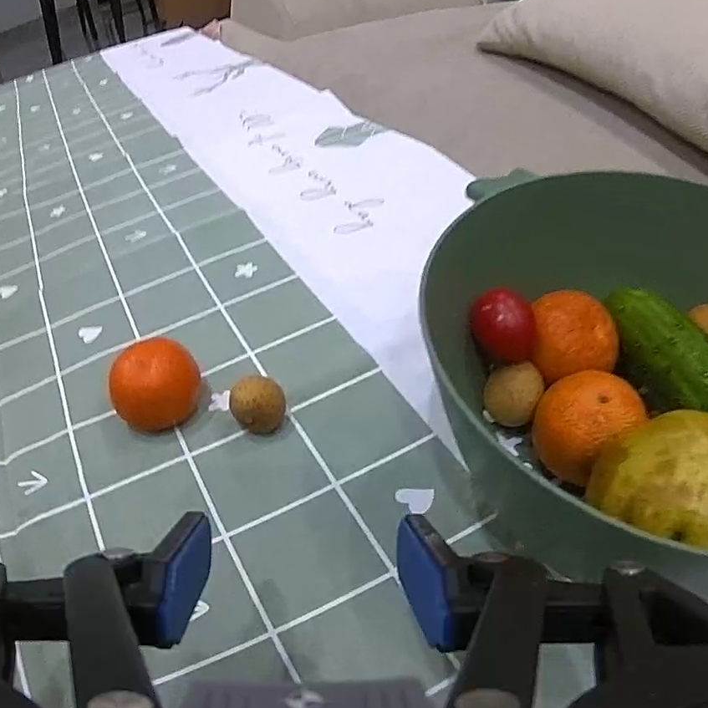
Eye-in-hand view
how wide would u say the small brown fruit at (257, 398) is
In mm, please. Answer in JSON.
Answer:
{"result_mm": 24}
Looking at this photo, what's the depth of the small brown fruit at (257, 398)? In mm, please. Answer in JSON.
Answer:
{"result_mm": 263}
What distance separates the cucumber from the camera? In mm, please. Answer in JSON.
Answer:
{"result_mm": 221}
